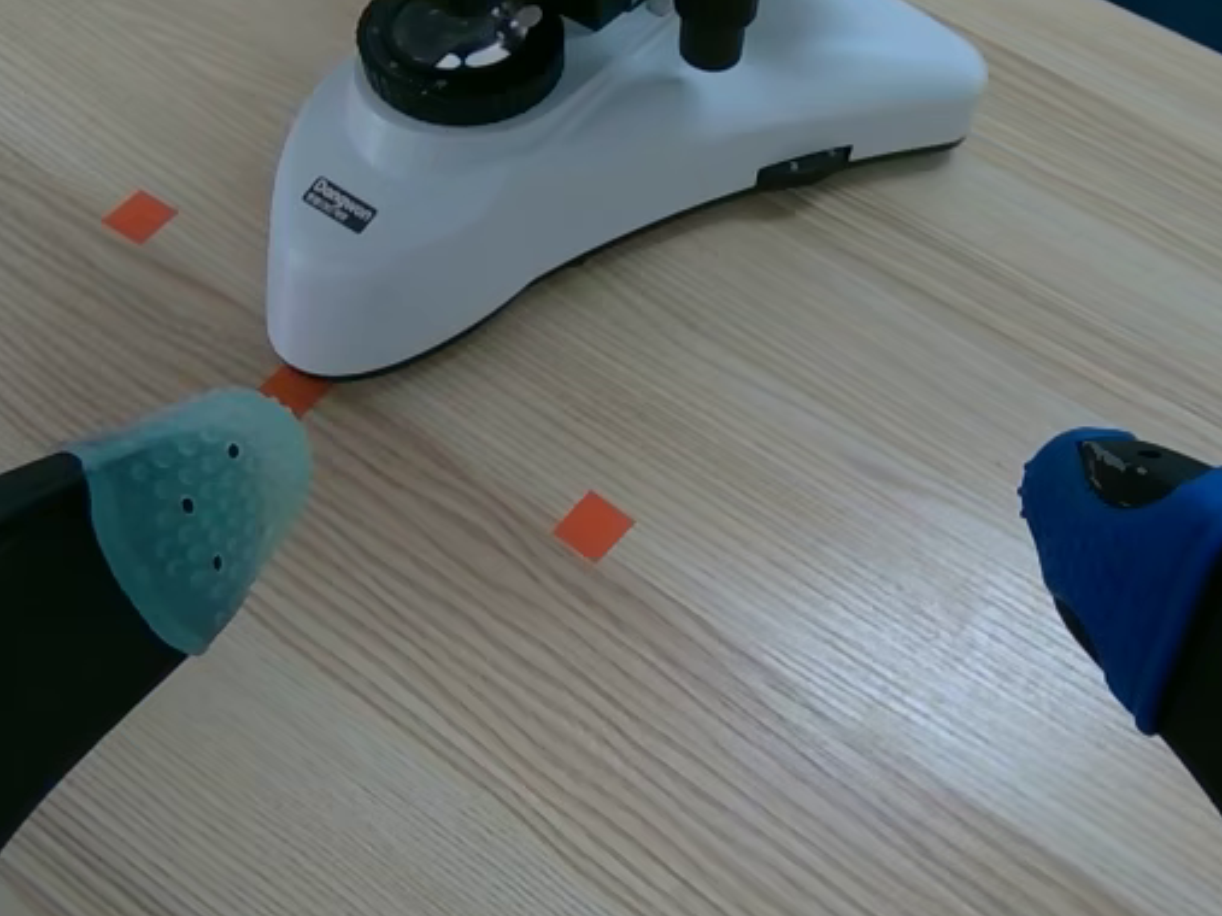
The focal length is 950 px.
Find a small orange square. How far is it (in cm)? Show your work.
Pixel: (591, 526)
Endpoints: (571, 548), (613, 505)
Apparent size = sqrt((613 - 571)^2 + (548 - 505)^2) = 60 px
Physical size ≈ 2.0 cm
Depth = focal length * physical size / apparent size = 950 * 2.0 / 60 = 31.7 cm
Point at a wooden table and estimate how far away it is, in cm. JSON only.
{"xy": [912, 830], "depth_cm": 27.7}
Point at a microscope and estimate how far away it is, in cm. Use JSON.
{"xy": [673, 92], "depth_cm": 33.0}
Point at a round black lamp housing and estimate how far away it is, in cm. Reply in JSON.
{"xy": [459, 47], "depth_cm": 28.8}
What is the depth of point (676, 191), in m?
0.354
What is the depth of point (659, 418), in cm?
33.6
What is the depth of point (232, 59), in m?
0.400
